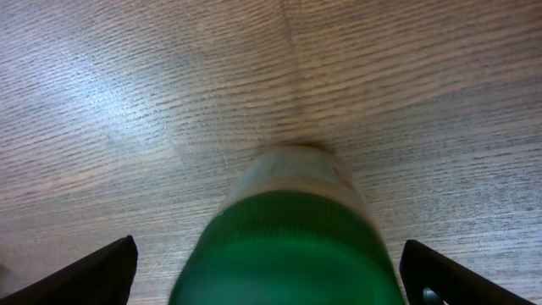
[request] Looking at this photo, what's the depth of pixel x=272, y=50?
[reply] Around 133 mm.
[request] Looking at this photo, what's the depth of pixel x=105, y=162?
[reply] Around 163 mm.
[request] Looking at this photo, what's the depth of pixel x=463, y=174?
[reply] Around 136 mm.
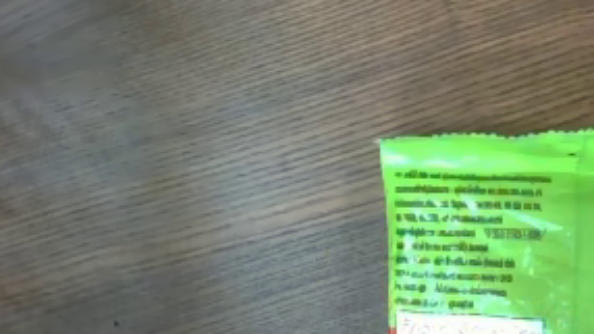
[request] Looking at this photo, what's the depth of pixel x=163, y=189?
[reply] Around 274 mm.
[request] Looking at this photo, what's the depth of pixel x=48, y=121?
[reply] Around 284 mm.
[request] Looking at this photo, what's the depth of pixel x=441, y=3?
[reply] Around 242 mm.
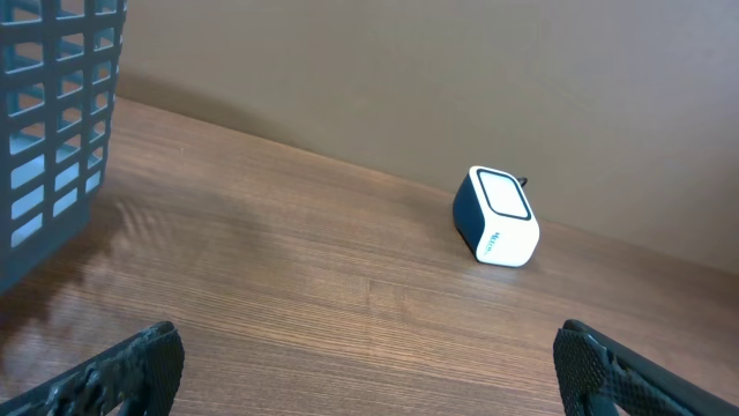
[request] Looking at this photo, what's the depth of pixel x=648, y=253?
[reply] Around 729 mm.
[request] Looking at this photo, what's the depth of pixel x=401, y=73?
[reply] Around 556 mm.
[request] Looking at this photo, what's the depth of pixel x=641, y=203?
[reply] Around 691 mm.
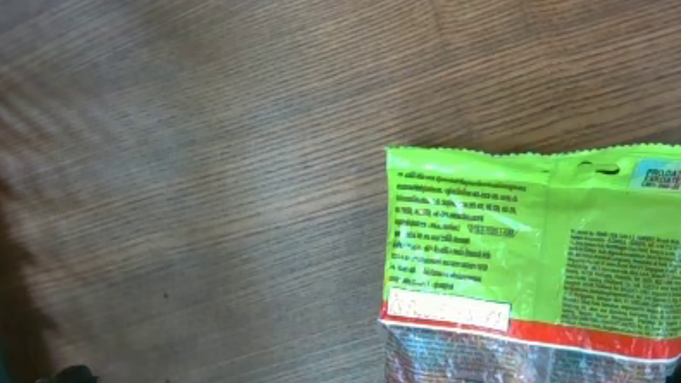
[request] Looking at this photo, what's the depth of pixel x=243, y=202?
[reply] Around 271 mm.
[request] Looking at this photo, what's the depth of pixel x=652, y=106?
[reply] Around 226 mm.
[request] Looking at this photo, what's the depth of pixel x=187, y=40?
[reply] Around 268 mm.
